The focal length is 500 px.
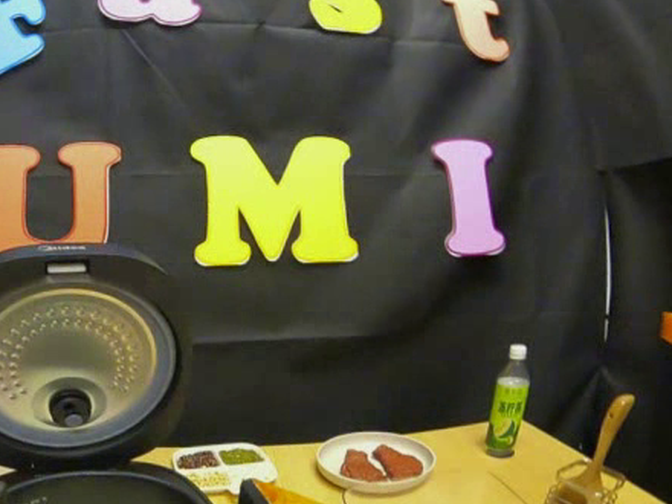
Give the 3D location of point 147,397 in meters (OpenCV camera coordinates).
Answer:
(-0.167, 0.155, 0.405)

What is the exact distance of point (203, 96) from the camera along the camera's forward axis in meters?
0.97

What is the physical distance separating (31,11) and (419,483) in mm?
1294

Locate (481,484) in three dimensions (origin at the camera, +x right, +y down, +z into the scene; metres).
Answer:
(0.281, 0.410, 0.706)

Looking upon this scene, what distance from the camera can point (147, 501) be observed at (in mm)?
388

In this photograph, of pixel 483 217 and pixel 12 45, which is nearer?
pixel 12 45

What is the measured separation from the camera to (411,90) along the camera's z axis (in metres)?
1.13

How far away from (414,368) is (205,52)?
92.3 cm

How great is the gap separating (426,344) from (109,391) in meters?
0.84

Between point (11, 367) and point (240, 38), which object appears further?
point (240, 38)

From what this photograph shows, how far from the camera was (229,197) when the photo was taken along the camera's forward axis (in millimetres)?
981

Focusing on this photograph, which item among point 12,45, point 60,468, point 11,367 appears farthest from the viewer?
point 12,45

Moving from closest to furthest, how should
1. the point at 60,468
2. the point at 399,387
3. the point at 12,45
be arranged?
the point at 60,468
the point at 12,45
the point at 399,387

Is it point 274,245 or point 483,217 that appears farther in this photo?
point 483,217

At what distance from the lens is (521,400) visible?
31.92 inches

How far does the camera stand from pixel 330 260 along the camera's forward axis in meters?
1.05

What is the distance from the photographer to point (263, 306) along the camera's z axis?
99.2cm

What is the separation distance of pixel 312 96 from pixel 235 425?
2.706 ft

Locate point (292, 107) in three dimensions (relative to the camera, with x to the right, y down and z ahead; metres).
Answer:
(-0.077, -0.358, 1.038)

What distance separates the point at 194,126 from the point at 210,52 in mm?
202

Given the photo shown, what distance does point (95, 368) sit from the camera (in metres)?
0.38

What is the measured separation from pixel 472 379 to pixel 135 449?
3.051 feet

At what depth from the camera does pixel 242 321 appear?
972 millimetres
